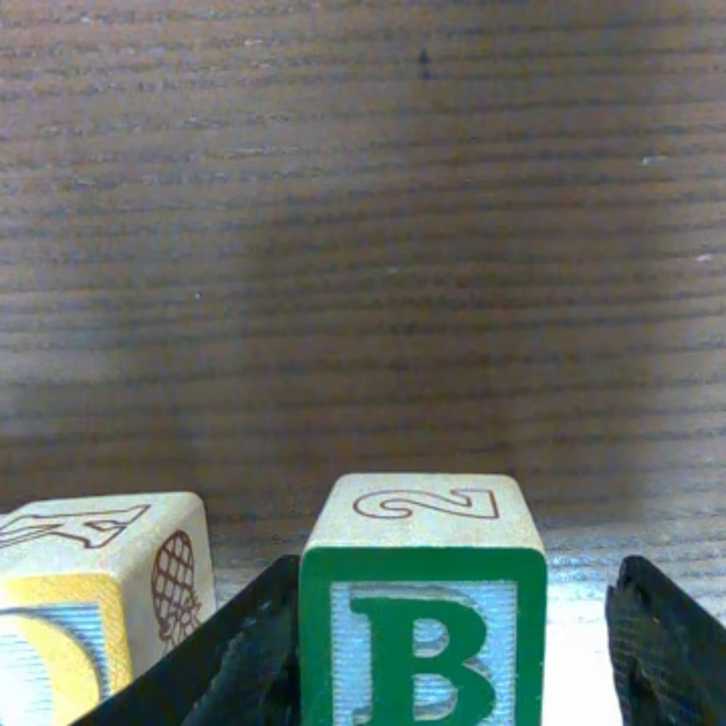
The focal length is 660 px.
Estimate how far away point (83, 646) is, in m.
0.08
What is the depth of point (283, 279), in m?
0.10
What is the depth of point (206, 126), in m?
0.10
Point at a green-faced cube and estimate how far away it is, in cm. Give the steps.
Location: (424, 571)
Edge pixels: (301, 599), (545, 599)
Size in the image = 545 - 301 = 244 px
Actual size ~ 2.8 cm
Depth = focal length * actual size / size in the image = 660 * 2.8 / 244 = 7.6 cm
